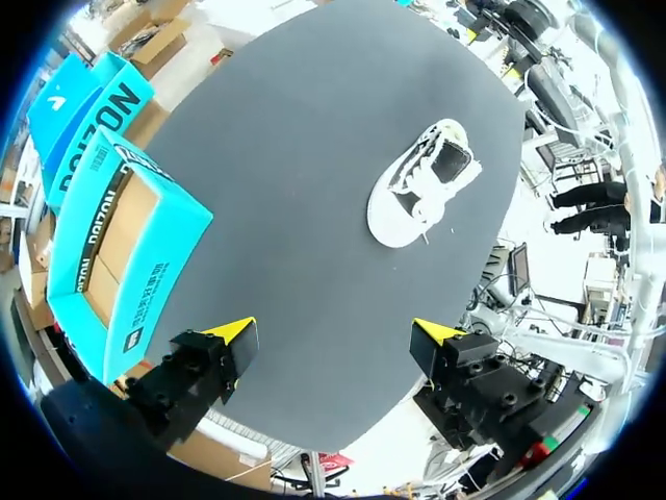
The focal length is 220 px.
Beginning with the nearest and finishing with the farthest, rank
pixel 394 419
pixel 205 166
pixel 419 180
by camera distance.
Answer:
pixel 419 180, pixel 205 166, pixel 394 419

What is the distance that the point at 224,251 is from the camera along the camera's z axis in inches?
11.98

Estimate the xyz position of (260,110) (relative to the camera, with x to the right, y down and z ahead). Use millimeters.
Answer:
(-127, -229, 310)

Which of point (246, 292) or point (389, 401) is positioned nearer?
point (246, 292)

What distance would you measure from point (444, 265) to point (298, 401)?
36.3 cm

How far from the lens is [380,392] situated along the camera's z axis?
0.34 m

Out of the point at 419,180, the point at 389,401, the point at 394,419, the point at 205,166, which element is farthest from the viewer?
the point at 394,419

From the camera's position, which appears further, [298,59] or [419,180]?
[298,59]

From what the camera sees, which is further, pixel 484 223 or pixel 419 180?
pixel 484 223

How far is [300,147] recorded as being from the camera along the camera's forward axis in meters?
0.32

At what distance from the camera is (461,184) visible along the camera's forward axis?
0.26 m

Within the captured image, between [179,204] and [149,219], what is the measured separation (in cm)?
4.8

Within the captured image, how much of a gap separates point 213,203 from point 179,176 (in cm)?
9.0

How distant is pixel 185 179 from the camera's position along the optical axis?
292 millimetres

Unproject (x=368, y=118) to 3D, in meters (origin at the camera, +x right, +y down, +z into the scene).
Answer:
(0.059, -0.222, 0.337)

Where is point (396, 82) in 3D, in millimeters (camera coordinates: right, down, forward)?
(126, -331, 347)

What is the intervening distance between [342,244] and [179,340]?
0.28 metres

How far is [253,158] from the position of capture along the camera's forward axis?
0.31 meters

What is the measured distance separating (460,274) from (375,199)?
8.70 inches

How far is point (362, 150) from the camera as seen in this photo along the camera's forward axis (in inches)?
13.19

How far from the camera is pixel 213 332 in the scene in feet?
0.28

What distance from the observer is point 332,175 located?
328 mm

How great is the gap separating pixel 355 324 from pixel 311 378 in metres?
0.12
